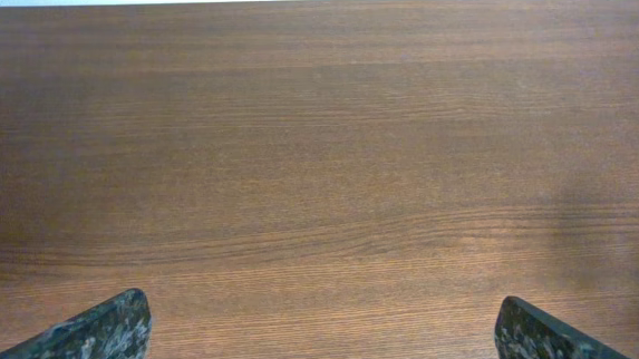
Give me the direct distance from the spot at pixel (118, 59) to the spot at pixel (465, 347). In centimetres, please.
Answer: 55.1
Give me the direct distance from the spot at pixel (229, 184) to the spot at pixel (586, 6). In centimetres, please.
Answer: 65.5
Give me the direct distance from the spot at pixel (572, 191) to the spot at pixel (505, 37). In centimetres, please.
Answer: 26.9
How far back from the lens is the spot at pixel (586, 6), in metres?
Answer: 0.596
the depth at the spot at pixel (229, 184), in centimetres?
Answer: 41.3
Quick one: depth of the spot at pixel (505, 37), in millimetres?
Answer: 551
